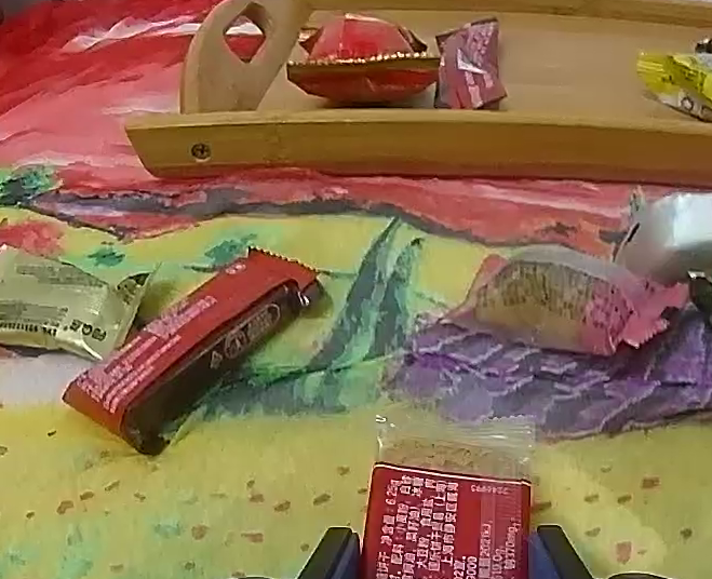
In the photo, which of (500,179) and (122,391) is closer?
(122,391)

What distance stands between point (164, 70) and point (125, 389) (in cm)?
29.7

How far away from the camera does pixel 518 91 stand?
0.376 m

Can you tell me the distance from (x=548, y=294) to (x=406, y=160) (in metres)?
0.112

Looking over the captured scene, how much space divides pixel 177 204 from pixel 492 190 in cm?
12.5

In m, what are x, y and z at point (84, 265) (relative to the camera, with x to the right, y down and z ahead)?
(-0.101, -0.010, 0.288)

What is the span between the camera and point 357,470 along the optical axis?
0.206m

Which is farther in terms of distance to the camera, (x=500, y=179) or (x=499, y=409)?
(x=500, y=179)

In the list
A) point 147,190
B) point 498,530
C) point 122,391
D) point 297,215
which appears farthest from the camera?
point 147,190

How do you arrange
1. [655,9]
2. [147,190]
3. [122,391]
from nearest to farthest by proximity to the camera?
1. [122,391]
2. [147,190]
3. [655,9]

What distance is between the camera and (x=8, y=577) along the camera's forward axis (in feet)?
0.612

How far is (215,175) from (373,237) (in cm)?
8.4

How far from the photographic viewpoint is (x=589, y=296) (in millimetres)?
221

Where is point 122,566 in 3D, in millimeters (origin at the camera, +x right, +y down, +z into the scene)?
(-60, 68, 188)

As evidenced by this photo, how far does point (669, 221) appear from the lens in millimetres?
231

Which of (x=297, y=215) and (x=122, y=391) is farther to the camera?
(x=297, y=215)

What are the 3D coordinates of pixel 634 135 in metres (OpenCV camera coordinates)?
(0.108, -0.062, 0.300)

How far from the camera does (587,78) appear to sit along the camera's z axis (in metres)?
0.394

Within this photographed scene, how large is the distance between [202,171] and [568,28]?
10.80 inches

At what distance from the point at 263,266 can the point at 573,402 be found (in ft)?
0.344

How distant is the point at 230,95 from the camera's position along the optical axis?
35.7cm

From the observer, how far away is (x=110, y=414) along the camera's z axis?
21.0 centimetres

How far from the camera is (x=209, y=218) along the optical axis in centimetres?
30.5
